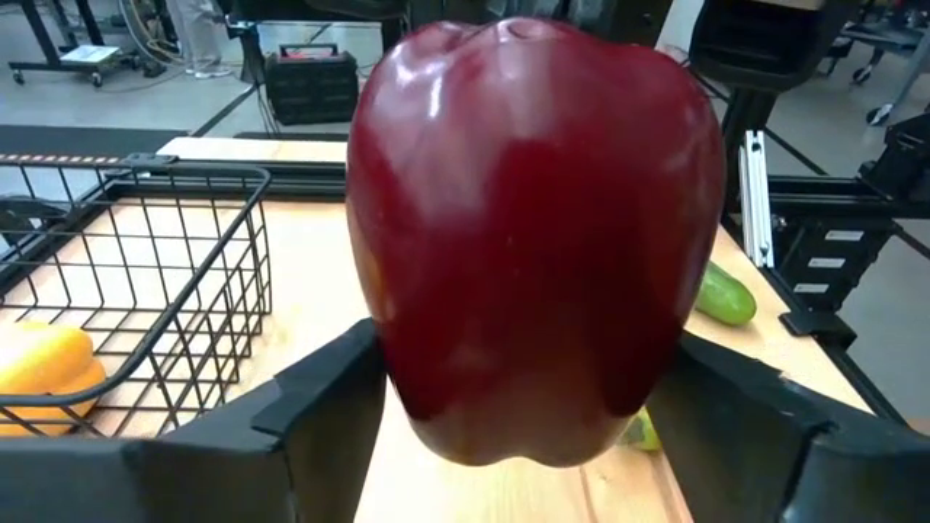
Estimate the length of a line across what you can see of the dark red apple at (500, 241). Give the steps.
Real size ≈ 6.0 cm
Endpoints: (352, 239), (711, 245)
Size in pixels = √((711 - 352)² + (245 - 239)²) = 359 px
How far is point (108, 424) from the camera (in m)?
0.32
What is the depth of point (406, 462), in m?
0.30
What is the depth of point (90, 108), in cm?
317.2
